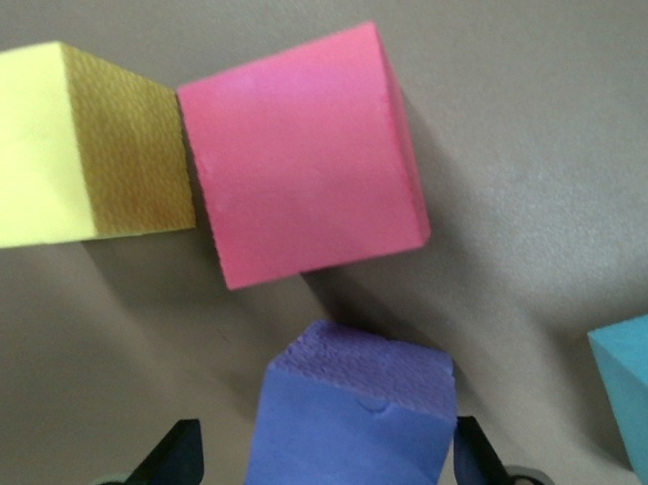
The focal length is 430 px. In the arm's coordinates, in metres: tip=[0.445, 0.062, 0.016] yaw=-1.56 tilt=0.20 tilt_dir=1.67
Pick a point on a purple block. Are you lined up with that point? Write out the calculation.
Purple block: pixel (349, 444)
Where the gripper would land: (328, 423)
Offset right in the picture ≈ 0.017 m
Offset up in the picture ≈ 0.016 m (measured parallel to the ground, though from here the point appears below the landing spot)
Picture right, in the arm's axes = (cos(yaw), sin(yaw)) = (cos(-1.56), sin(-1.56)) = (0.011, -1.000)
Picture up, in the arm's axes = (-sin(yaw), cos(yaw)) = (1.000, 0.011)
Move = offset right × picture right + offset up × picture up = 0.017 × (0.011, -1.000) + 0.016 × (1.000, 0.011) = (0.016, -0.017) m
Target = tip + move = (0.445, 0.062) + (0.016, -0.017) = (0.461, 0.045) m
Distance to move = √(0.016² + (-0.017)²) = 0.023 m
Lined up (within 0.02 m)? 0.023 ≥ 0.02, so no
